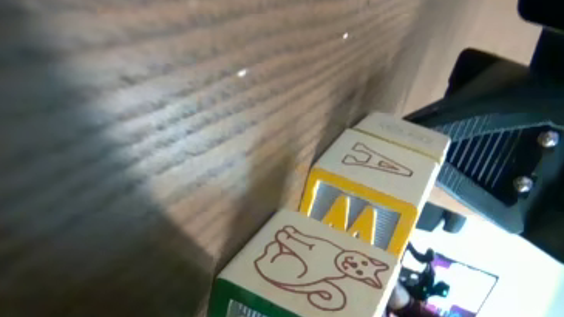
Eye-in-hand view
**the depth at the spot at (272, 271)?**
9cm.

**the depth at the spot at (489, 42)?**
68cm.

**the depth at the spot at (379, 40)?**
15cm.

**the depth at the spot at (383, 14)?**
14cm.

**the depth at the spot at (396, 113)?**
26cm.

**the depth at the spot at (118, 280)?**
6cm.

